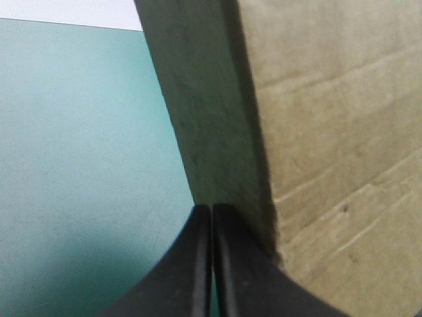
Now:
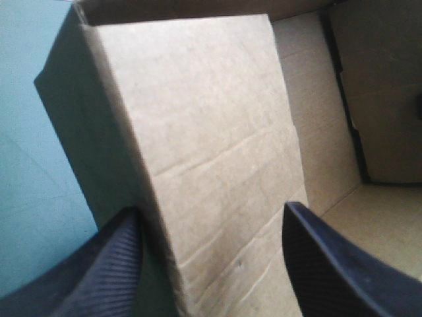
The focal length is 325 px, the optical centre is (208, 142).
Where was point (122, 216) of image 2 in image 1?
on the gripper
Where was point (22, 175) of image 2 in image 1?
out of view
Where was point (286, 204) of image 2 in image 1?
on the gripper
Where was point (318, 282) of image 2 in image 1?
on the gripper
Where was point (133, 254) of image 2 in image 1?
on the gripper
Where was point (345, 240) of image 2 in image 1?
on the gripper
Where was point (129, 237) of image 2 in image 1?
on the gripper
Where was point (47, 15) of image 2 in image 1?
out of view
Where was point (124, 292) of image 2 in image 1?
on the gripper
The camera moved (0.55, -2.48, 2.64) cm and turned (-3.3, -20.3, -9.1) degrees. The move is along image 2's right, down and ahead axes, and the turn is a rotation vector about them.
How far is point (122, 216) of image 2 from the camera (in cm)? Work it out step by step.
Match in image 1: it moves with the camera, so can't triangulate
Depth ≈ 10.6 cm
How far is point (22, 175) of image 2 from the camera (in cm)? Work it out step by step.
Match in image 1: out of view, so can't triangulate
Depth ≈ 35.8 cm
